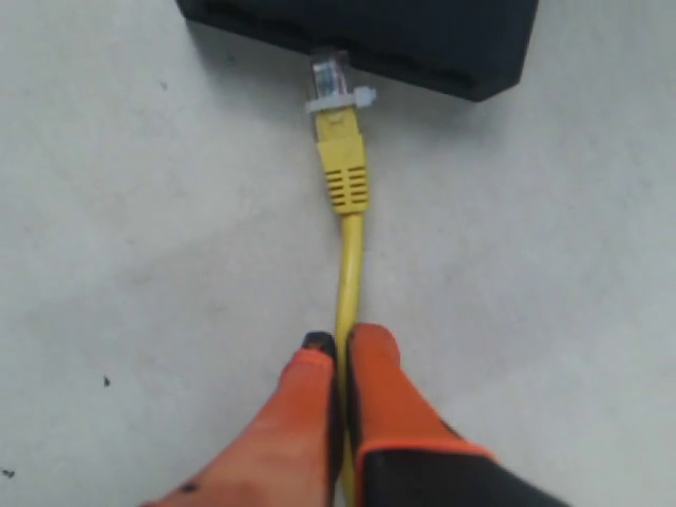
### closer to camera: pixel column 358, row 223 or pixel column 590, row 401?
pixel column 358, row 223

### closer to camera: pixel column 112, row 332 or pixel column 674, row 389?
pixel column 112, row 332

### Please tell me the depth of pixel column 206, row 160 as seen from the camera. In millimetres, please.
138

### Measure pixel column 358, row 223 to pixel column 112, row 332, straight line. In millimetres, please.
70

